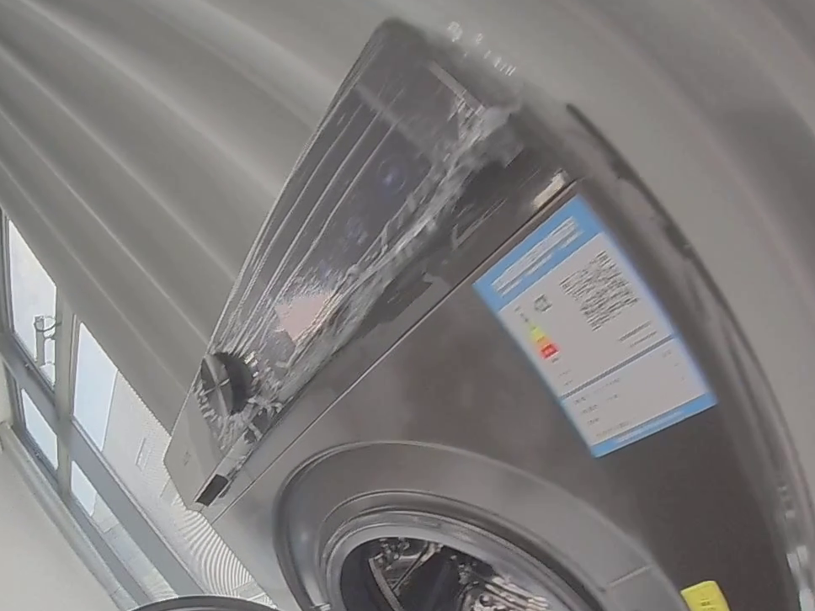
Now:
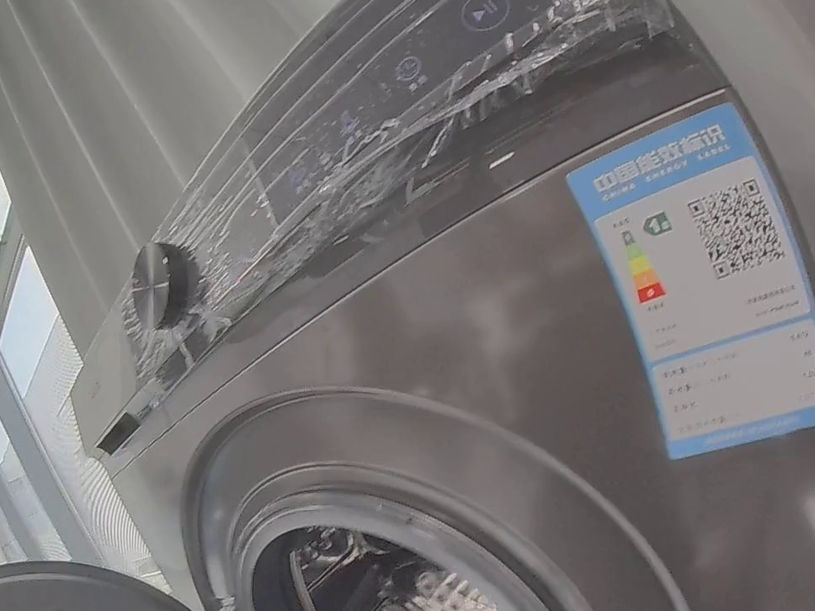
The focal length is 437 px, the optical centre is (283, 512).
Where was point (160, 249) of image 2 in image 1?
[217, 357]
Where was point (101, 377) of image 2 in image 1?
[189, 448]
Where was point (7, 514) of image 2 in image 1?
[109, 562]
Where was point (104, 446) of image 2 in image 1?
[202, 500]
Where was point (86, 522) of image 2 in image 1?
[183, 557]
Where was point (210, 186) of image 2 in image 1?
[243, 310]
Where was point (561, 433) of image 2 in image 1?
[519, 453]
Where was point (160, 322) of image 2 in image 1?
[231, 410]
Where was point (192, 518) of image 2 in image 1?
[284, 547]
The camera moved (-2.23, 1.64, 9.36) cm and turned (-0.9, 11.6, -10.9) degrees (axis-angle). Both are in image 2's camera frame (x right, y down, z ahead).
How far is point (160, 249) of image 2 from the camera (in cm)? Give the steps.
In image 1: (217, 357)
Lens distortion: too large to triangulate
Depth by eye ≈ 24.5 cm
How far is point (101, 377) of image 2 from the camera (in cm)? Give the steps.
In image 1: (189, 448)
Lens distortion: too large to triangulate
Depth by eye ≈ 39.3 cm
